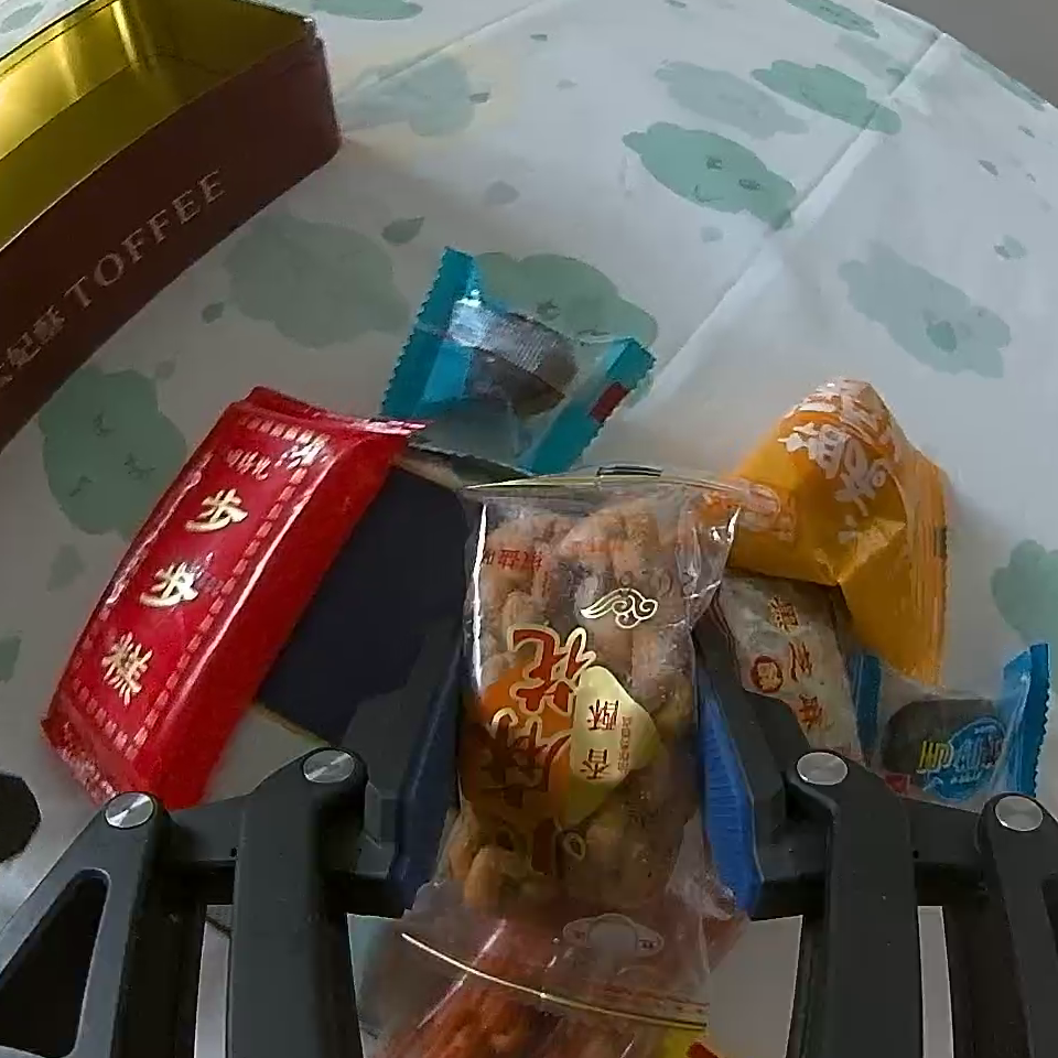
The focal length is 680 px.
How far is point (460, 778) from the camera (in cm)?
9.9
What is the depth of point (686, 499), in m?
0.122
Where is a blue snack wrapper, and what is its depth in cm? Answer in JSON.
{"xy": [498, 385], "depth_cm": 15.2}
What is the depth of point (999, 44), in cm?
71.6
